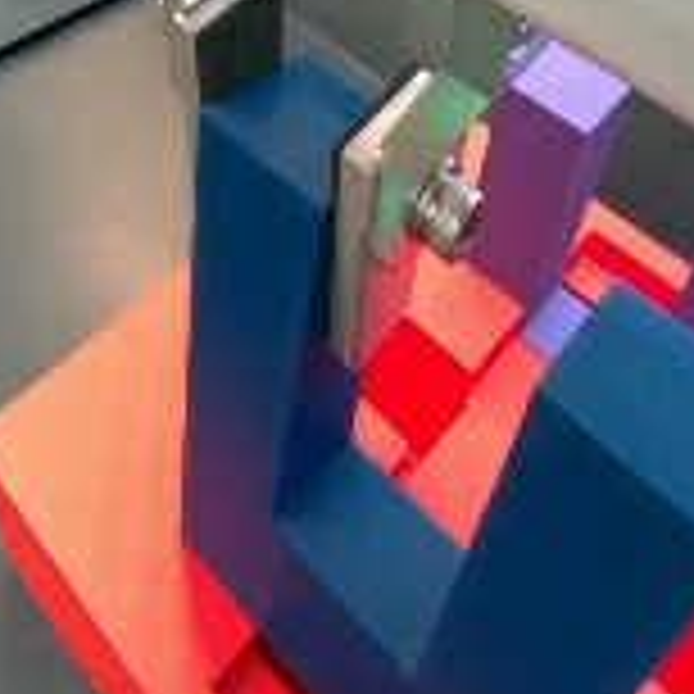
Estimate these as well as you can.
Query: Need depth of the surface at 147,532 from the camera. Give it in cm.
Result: The camera is 19.3 centimetres from the surface at 147,532.
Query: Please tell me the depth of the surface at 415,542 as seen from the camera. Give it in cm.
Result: Roughly 16.8 centimetres.
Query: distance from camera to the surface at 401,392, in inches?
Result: Looks like 10.8 inches.
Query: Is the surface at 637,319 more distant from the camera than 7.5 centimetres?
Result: Yes
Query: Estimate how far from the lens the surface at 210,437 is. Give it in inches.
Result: 6.4 inches from the camera.
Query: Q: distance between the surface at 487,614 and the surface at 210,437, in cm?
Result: Roughly 7.0 centimetres in a straight line.
